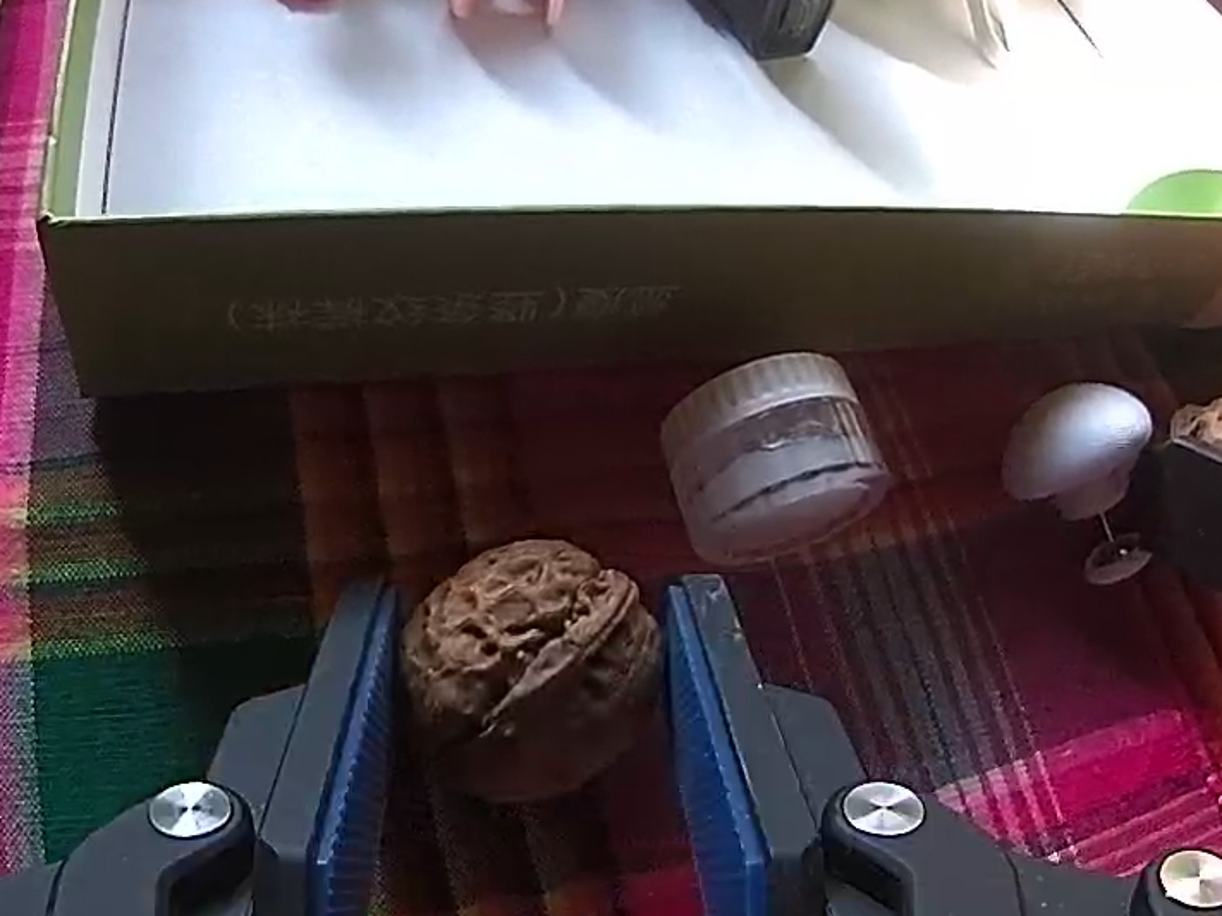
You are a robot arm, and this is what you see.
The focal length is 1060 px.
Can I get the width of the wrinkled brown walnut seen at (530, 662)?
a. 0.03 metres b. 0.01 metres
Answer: a
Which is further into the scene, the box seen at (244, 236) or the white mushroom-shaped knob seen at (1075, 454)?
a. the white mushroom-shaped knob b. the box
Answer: a
